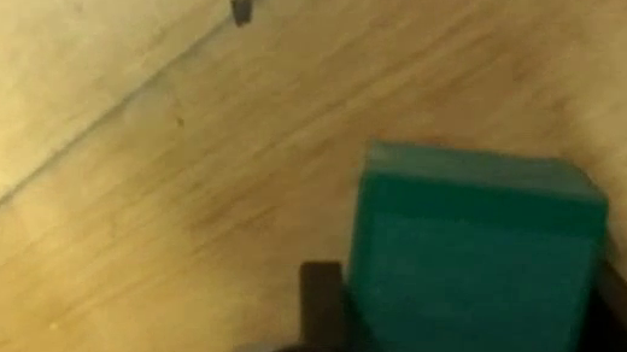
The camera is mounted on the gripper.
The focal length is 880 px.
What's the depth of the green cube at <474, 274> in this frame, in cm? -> 14.9cm.
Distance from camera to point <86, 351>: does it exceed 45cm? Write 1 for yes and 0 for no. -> 0
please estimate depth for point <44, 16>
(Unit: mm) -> 214mm.
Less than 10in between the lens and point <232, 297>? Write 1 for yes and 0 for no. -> 1
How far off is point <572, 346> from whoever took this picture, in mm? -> 150mm.
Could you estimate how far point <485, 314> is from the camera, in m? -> 0.150m.
